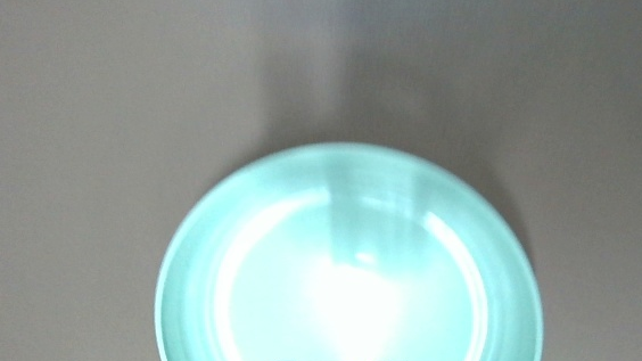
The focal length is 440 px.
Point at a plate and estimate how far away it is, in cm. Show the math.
Pixel: (355, 257)
Opposite edges: (158, 279), (538, 296)
Size in the image = sqrt((538 - 158)^2 + (296 - 279)^2) = 380 px
Real size ≈ 18.9 cm
Distance from the camera = focal length * real size / size in the image = 440 * 18.9 / 380 = 21.9 cm
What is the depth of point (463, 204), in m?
0.207
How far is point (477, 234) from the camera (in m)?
0.215
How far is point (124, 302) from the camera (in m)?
0.260
